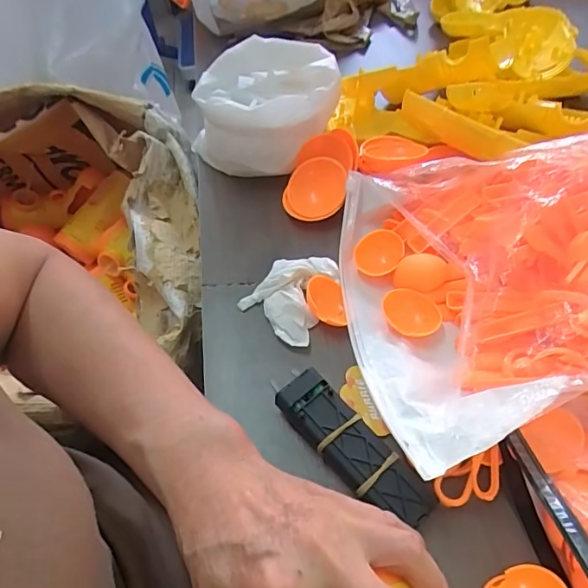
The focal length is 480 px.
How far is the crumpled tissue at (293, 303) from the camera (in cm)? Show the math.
Endpoints: (332, 260), (276, 336)
Actual size ≈ 7.2 cm
Size in the image = √((332 − 276)² + (336 − 260)²) = 94 px
Depth = focal length × actual size / size in the image = 480 × 7.2 / 94 = 36.8 cm
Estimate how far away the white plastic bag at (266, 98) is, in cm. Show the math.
Endpoints: (191, 96), (340, 96)
Actual size ≈ 14.0 cm
Size in the image = 340 − 191 = 149 px
Depth = focal length × actual size / size in the image = 480 × 14.0 / 149 = 45.1 cm
